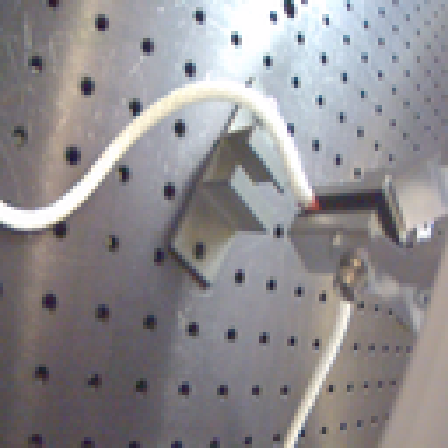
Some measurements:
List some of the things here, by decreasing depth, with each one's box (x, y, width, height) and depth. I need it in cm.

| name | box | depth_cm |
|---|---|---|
| gray metal bracket | [172, 108, 115, 179] | 17.6 |
| white cable | [0, 80, 315, 151] | 12.9 |

